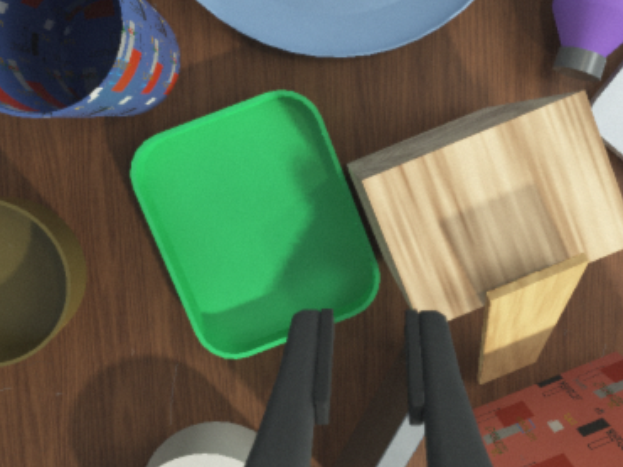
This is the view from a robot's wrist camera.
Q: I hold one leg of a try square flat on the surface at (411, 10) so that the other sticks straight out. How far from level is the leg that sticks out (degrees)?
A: 63
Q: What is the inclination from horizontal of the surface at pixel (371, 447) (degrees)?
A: 90
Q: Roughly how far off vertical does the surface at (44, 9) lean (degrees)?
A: 2
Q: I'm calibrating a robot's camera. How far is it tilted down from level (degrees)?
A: 82
